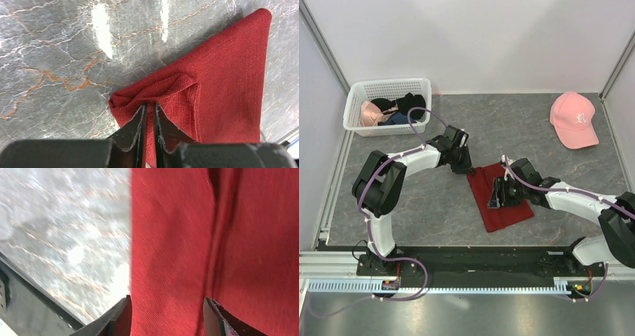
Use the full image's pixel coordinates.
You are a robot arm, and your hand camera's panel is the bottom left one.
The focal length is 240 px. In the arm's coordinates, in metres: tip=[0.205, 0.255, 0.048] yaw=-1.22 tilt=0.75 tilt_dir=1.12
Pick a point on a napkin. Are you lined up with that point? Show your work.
Napkin: at (272, 226)
Spot straight below the gripper: (191, 286)
Error right in the picture ≈ 0.048 m
Error up in the picture ≈ 0.046 m
Picture right, in the arm's axes = (cos(yaw), sin(yaw)) = (cos(-1.22), sin(-1.22)) = (0.344, -0.939)
Picture up, in the arm's axes = (-sin(yaw), cos(yaw)) = (0.939, 0.344)
Move = error right · picture right + error up · picture up = 0.048 · (0.344, -0.939) + 0.046 · (0.939, 0.344) = (0.060, -0.029) m
New position = tip + move = (0.205, 0.255) + (0.060, -0.029) = (0.265, 0.226) m
Distance to move = √(0.060² + (-0.029)²) = 0.067 m
Lined up (within 0.02 m)? 0.067 ≥ 0.02, so no
